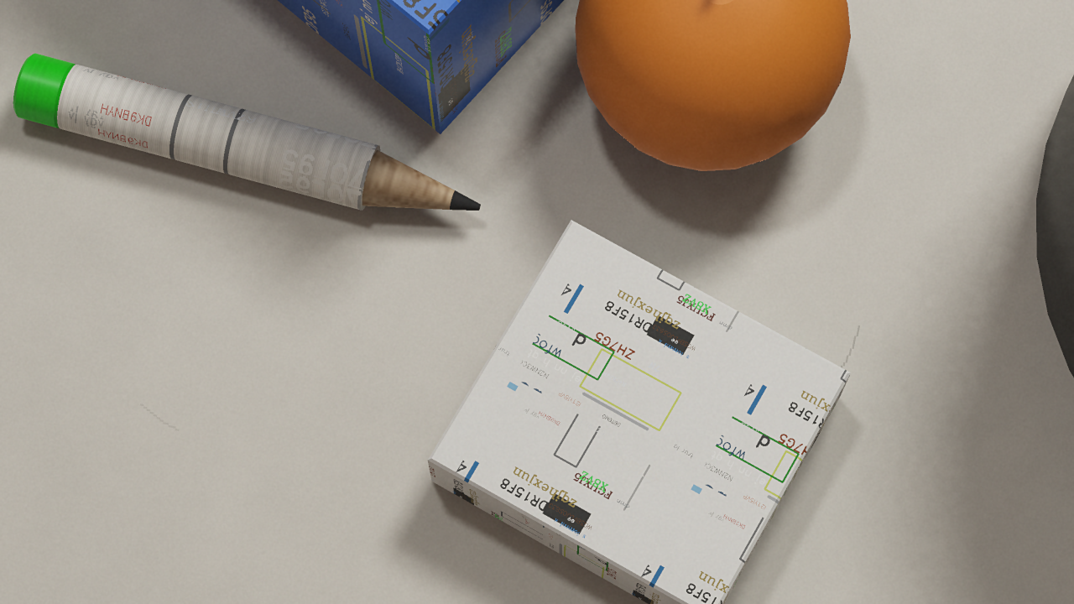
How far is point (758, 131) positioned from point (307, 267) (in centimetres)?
13.4

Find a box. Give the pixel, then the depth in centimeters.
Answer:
(636, 424), 70.9 centimeters

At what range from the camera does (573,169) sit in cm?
75.9

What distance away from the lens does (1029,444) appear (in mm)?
737

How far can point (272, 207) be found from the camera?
0.756 metres

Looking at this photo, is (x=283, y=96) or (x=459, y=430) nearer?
(x=459, y=430)

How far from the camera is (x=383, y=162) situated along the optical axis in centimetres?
74.2

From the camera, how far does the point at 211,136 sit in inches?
29.21

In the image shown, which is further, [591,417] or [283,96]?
[283,96]

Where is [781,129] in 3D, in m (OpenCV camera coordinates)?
(0.065, -0.046, 0.714)

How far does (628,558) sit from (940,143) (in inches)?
6.17

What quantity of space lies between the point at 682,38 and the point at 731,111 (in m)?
0.023

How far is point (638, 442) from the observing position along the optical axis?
2.321 feet

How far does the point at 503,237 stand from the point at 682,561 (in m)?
0.112

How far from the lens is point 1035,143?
760 mm

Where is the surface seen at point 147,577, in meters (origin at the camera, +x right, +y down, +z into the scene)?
(-0.106, 0.075, 0.728)

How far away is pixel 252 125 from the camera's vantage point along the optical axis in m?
0.743
